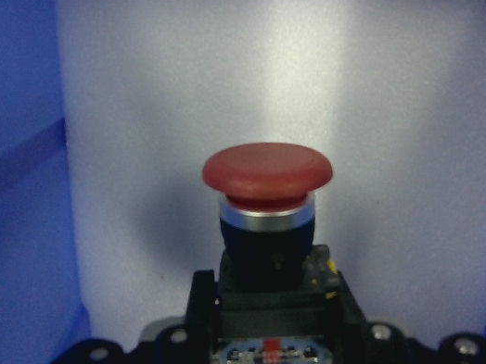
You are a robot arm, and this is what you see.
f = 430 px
measured fingertip distance to the red mushroom-capped push-button at (262, 176) ... 2.2in
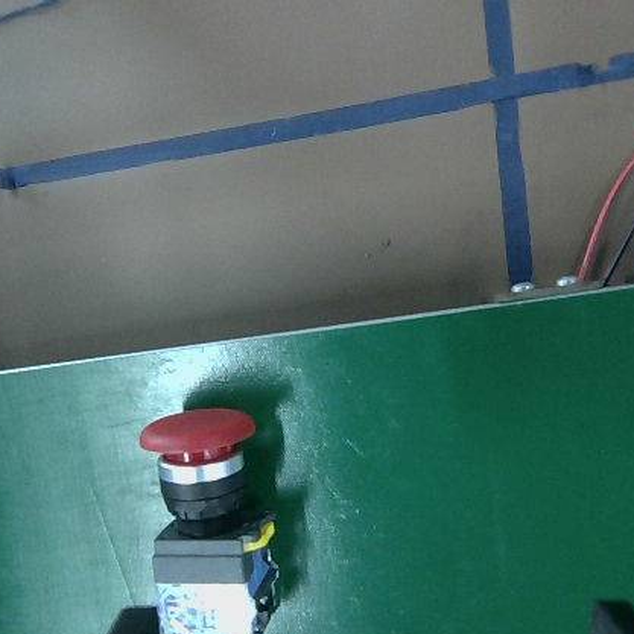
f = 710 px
measured fingertip distance to the red mushroom-capped push-button ... 4.1in
